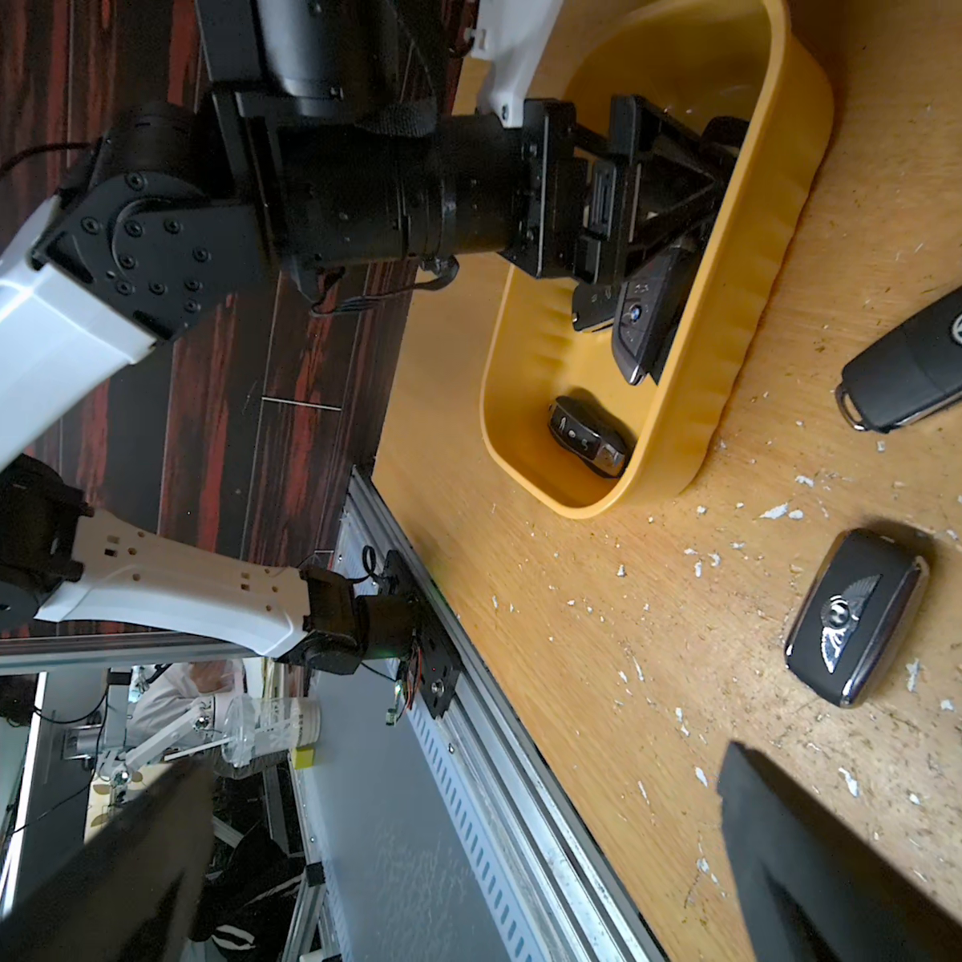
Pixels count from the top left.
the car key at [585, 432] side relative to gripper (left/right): right
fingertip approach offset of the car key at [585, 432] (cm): 27
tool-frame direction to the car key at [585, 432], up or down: down
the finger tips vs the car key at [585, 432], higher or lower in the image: lower
